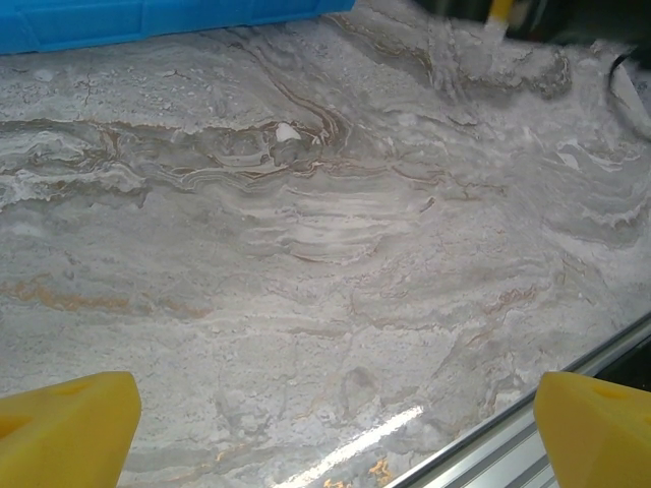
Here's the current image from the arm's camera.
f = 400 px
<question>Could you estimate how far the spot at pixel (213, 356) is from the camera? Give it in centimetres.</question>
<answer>roughly 27.4 centimetres</answer>
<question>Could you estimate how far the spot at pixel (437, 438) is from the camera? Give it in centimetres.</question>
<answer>roughly 32.1 centimetres</answer>
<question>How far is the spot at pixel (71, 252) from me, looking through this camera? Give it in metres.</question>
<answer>roughly 0.258 metres</answer>
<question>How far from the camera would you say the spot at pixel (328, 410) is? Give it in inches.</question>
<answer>roughly 11.6 inches</answer>
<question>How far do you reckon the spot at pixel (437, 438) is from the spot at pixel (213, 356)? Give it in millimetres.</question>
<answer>roughly 192 millimetres</answer>
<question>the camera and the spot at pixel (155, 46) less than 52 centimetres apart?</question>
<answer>yep</answer>
